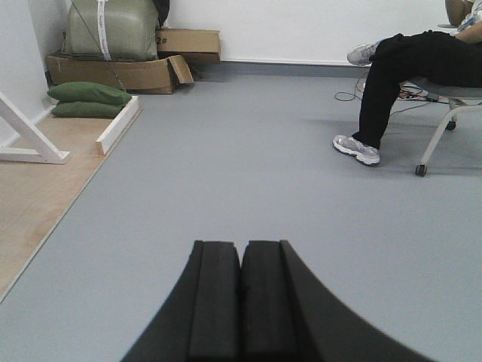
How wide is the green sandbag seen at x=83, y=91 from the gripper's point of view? I'd say 117 mm.
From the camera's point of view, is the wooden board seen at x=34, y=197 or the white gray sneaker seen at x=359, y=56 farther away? It's the white gray sneaker.
